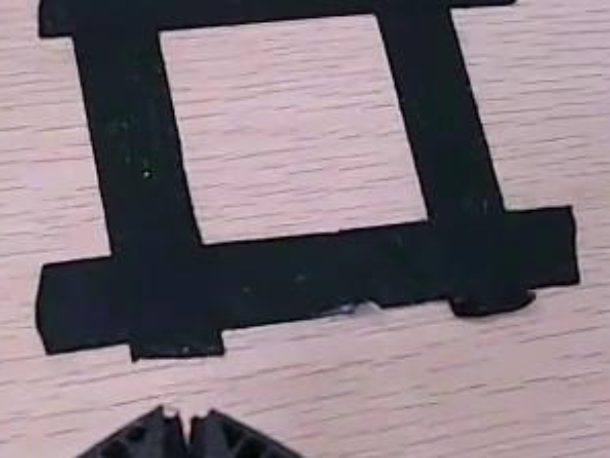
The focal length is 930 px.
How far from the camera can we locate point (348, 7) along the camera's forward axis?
0.221 m

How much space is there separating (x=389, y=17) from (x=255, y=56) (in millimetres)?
34

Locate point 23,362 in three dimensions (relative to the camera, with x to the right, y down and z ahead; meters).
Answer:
(-0.054, 0.025, 0.174)

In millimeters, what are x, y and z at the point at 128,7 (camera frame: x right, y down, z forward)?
(-39, -48, 208)

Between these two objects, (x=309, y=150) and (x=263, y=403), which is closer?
(x=263, y=403)

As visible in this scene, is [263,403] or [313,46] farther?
[313,46]

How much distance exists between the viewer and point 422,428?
18.7 cm

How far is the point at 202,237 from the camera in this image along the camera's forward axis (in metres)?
0.192

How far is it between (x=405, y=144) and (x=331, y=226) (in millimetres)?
27

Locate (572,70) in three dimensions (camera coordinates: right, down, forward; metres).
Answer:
(0.063, -0.037, 0.228)

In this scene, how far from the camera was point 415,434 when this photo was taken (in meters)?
0.186

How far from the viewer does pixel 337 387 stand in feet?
0.610

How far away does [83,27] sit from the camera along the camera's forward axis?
0.204 meters

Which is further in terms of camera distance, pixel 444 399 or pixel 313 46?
pixel 313 46

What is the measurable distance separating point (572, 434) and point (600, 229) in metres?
0.048

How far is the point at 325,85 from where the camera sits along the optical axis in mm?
212

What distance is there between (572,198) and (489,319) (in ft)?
0.121

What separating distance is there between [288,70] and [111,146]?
0.143 feet

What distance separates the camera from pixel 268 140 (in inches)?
8.00

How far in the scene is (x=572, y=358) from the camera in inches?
7.87

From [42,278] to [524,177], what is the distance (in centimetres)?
10.8
